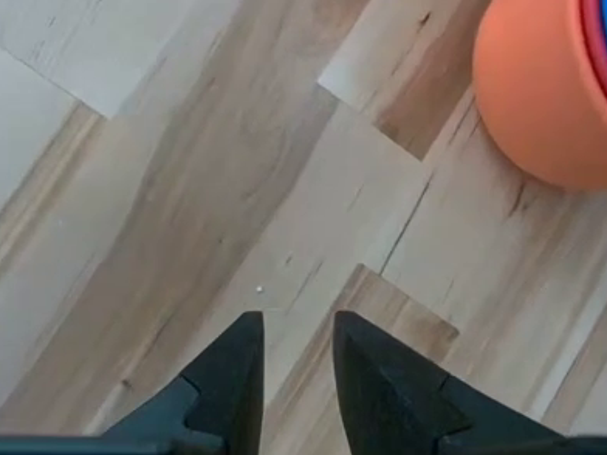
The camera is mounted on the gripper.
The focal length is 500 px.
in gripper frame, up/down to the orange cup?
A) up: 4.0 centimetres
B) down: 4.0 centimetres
A
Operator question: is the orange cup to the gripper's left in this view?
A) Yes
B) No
B
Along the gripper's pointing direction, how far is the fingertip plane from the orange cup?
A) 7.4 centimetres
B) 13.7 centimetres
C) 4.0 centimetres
C
